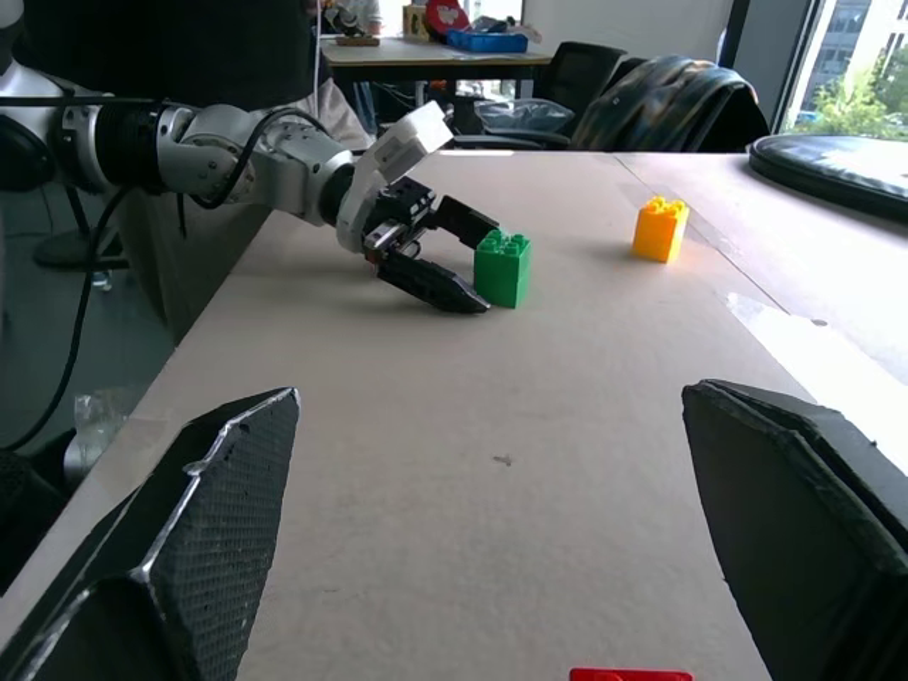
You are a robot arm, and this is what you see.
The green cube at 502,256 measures thirty-five millimetres across.
